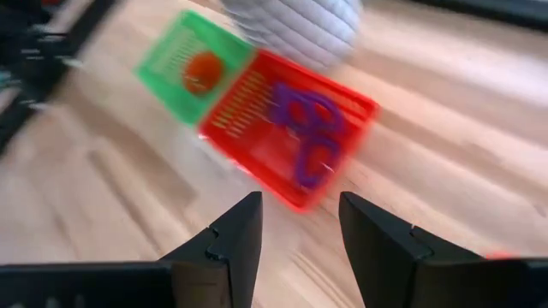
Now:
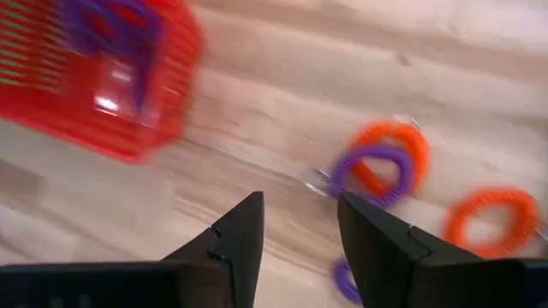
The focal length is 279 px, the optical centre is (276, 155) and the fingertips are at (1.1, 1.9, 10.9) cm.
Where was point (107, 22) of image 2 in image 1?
[301, 110]
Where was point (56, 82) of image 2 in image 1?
[240, 132]
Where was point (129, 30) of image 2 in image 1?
[317, 120]
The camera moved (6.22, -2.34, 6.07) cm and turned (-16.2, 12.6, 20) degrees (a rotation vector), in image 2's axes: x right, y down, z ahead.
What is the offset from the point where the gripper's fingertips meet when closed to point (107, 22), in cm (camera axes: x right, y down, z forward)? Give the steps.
In image 1: (301, 110)
Lens distortion: small
Corrected for the turn = (301, 110) rotated by (16.2, -12.6, -20) degrees = (206, 28)
Disparity in x = 206 − 107 = 99 px
Pixels from centre = 206 − 276 = -70 px
Depth = (focal length × move right − pixels from centre × move ahead) ÷ disparity = (279 × 6.22 − (-70) × 6.07) ÷ 99 = (1735.38 − (-424.9)) ÷ 99 = 2160.28 ÷ 99 = 21.8 cm
Right of the camera ≈ -13.4 cm
Down from the camera ≈ -10.5 cm
Offset = (right, down, depth) − fingertips = (-13.4, -10.5, 21.8) − (1.1, 1.9, 10.9) = (-14.5, -12.4, 10.9) cm
If I closed now, would that point be between the fingertips? no
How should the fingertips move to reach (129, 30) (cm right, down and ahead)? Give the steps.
In image 1: (317, 120)
Lens distortion: small
Corrected for the turn = (317, 120) rotated by (16.2, -12.6, -20) degrees = (227, 34)
Disparity in x = 227 − 129 = 98 px
Pixels from centre = 227 − 276 = -49 px
Depth = (focal length × move right − pixels from centre × move ahead) ÷ disparity = (279 × 6.22 − (-49) × 6.07) ÷ 98 = (1735.38 − (-297.43)) ÷ 98 = 2032.81 ÷ 98 = 20.7 cm
Right of the camera ≈ -11.0 cm
Down from the camera ≈ -9.4 cm
Offset = (right, down, depth) − fingertips = (-11.0, -9.4, 20.7) − (1.1, 1.9, 10.9) = (-12.1, -11.3, 9.8) cm
If I closed now, would that point be between the fingertips? no
